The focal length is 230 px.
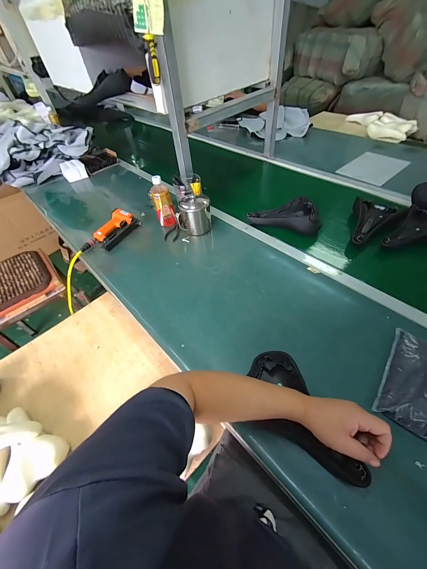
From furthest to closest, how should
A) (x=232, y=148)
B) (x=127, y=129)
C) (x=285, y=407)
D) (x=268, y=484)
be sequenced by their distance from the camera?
1. (x=127, y=129)
2. (x=232, y=148)
3. (x=268, y=484)
4. (x=285, y=407)

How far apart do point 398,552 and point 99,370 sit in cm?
89.6

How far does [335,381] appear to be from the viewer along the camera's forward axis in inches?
20.25

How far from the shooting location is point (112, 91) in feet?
3.448

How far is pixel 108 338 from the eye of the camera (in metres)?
0.981

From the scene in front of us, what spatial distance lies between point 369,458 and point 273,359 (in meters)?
0.212

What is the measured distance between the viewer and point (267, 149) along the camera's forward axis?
4.151 feet

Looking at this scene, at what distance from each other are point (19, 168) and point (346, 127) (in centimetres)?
230.0

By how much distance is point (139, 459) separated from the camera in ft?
0.591

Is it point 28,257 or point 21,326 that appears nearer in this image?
point 28,257

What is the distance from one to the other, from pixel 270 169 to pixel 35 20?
4.618 ft

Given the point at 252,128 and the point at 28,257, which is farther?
the point at 252,128

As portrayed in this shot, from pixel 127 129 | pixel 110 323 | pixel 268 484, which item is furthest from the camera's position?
pixel 127 129

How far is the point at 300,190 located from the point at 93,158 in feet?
3.957

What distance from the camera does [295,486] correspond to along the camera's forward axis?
1.385 feet

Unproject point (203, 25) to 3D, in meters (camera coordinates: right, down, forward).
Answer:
(-0.033, -0.841, 0.760)

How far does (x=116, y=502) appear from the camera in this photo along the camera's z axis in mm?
148

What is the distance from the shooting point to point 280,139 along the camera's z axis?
1.482 meters

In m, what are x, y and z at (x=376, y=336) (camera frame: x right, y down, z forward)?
(0.397, 0.127, 0.570)

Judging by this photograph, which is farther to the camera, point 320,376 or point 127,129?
point 127,129

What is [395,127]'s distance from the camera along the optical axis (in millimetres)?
1740

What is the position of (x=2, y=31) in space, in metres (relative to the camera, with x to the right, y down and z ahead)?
(-1.396, -1.671, 1.548)

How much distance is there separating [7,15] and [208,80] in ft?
5.335
